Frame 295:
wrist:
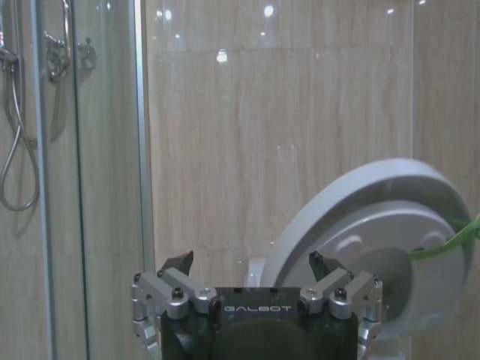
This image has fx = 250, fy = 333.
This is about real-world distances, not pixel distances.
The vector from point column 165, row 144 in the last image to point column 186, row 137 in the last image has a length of 3.7 inches.
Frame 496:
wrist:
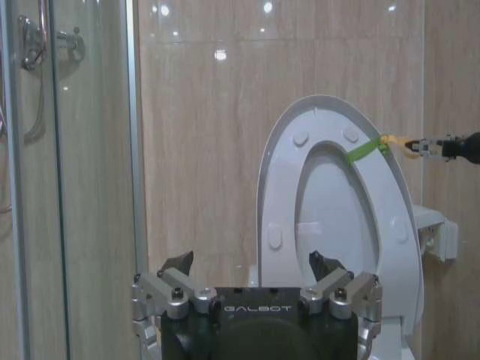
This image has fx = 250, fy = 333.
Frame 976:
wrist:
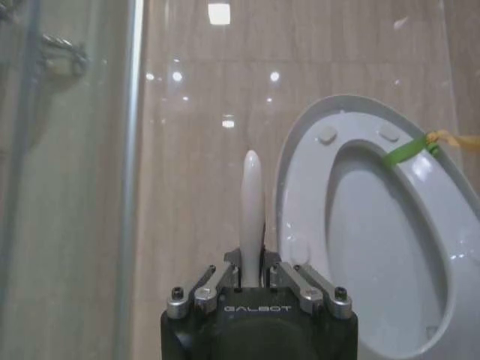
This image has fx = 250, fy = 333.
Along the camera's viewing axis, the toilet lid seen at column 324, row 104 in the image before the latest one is 27.6 inches out.
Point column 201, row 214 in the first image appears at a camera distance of 39.8 inches.
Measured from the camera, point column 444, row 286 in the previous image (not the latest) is 33.7 inches away.
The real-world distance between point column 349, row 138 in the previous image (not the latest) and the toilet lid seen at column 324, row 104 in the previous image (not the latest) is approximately 4.4 inches.
